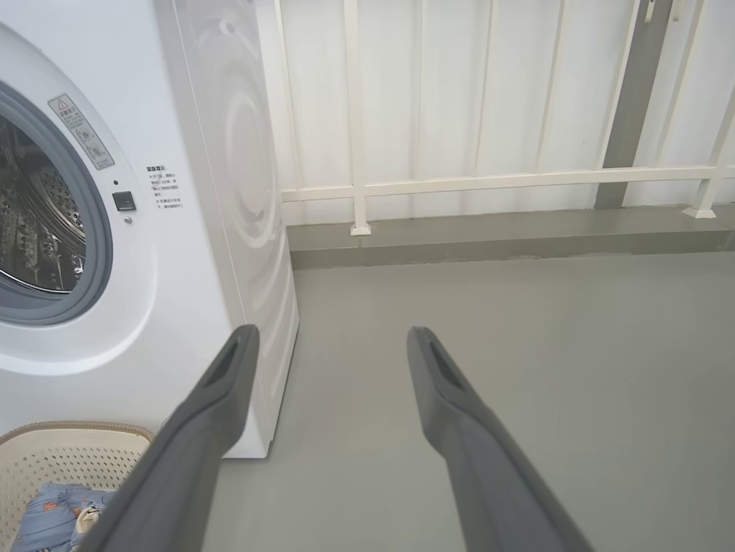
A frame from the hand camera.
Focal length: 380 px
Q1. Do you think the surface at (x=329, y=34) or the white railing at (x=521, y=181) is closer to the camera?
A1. surface at (x=329, y=34)

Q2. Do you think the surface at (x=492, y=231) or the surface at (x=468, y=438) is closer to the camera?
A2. surface at (x=468, y=438)

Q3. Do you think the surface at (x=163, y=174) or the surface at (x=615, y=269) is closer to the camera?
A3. surface at (x=163, y=174)

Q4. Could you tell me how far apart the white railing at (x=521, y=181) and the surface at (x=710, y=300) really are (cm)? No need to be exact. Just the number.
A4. 60

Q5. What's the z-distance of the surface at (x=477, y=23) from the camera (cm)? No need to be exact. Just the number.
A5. 115

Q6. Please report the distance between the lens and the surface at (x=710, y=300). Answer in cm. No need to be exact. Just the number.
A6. 102

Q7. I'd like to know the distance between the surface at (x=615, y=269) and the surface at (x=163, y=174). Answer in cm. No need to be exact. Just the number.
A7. 124

